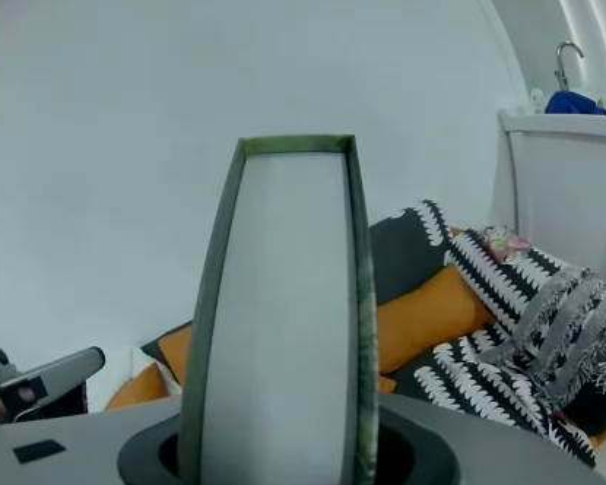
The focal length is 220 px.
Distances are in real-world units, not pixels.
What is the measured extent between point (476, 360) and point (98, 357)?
656mm

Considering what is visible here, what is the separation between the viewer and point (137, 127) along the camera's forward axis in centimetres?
46.5

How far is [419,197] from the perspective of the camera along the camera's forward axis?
62.8 cm

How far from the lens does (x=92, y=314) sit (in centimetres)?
55.2

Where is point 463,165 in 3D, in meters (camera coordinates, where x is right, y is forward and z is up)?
(0.509, 0.623, 0.257)

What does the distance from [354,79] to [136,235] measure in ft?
2.358

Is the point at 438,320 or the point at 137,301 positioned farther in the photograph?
the point at 137,301

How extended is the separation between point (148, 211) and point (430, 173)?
0.805m

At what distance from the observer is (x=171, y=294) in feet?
1.920

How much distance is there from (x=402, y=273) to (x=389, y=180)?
25.9 cm

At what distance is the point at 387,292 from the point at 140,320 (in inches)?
30.26

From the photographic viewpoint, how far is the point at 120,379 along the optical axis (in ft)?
1.645

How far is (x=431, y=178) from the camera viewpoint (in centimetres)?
61.9

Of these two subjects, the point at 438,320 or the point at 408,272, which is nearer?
the point at 438,320

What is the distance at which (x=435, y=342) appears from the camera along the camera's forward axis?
0.456m

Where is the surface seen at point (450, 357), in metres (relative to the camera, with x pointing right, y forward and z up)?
(0.354, 0.427, -0.257)

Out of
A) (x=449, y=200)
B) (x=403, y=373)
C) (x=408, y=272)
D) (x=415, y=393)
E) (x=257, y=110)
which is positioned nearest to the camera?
(x=415, y=393)

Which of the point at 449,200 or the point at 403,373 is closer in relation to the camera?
the point at 403,373

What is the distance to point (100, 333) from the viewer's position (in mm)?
570

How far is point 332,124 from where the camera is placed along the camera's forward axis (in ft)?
1.780

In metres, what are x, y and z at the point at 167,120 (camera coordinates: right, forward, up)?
(-0.332, 0.475, 0.319)

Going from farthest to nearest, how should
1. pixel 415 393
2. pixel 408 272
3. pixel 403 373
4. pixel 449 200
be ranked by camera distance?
pixel 449 200, pixel 408 272, pixel 403 373, pixel 415 393

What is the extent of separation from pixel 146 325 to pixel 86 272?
267 millimetres
